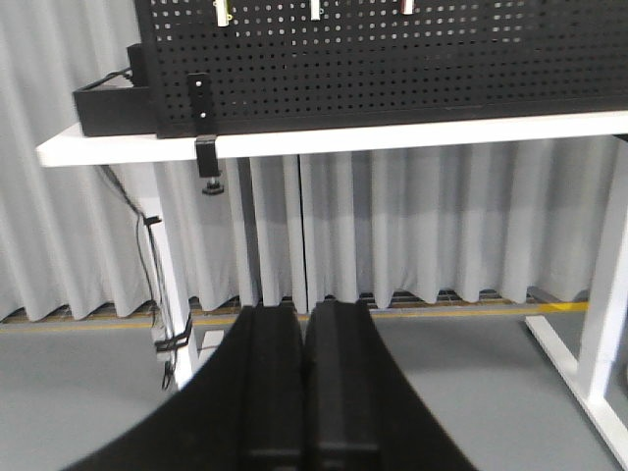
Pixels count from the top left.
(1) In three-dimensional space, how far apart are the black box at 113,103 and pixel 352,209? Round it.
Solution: 92cm
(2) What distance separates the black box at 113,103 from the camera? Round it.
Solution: 74cm
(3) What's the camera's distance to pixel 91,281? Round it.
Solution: 171cm
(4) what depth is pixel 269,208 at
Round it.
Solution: 153cm
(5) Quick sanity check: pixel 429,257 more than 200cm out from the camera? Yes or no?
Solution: no
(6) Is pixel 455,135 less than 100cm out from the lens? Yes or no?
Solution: yes
